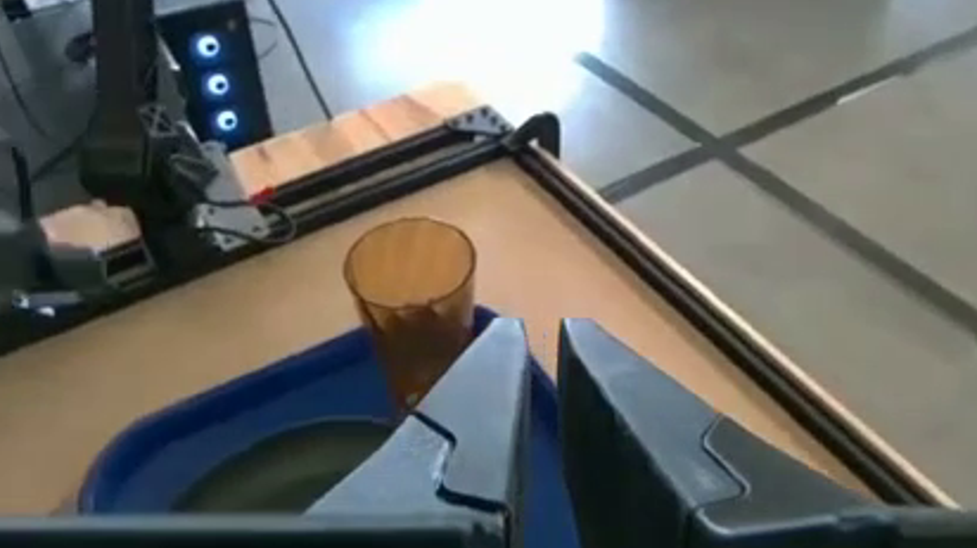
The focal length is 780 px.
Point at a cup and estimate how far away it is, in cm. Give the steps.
Location: (409, 264)
Edges: (367, 328), (473, 287)
Size in pixels = sqrt((473 - 367)**2 + (328 - 287)**2) = 114 px
True size ~ 8.1 cm
Depth = focal length * true size / size in pixels = 780 * 8.1 / 114 = 55.4 cm
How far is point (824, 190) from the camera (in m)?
2.323
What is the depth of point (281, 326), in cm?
74.3
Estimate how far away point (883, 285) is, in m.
2.015
